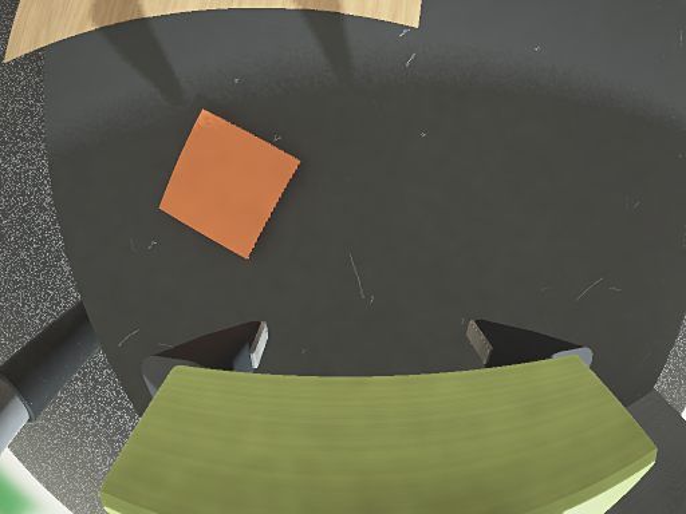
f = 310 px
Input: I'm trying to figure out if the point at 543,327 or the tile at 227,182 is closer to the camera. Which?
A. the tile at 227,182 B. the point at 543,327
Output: A
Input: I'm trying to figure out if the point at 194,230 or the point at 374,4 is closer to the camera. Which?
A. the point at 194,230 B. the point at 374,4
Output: B
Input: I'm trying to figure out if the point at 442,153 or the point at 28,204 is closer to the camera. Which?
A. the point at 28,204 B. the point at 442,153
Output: B
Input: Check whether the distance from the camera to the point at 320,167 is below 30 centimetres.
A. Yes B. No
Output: A
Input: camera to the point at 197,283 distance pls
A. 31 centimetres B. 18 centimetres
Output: B
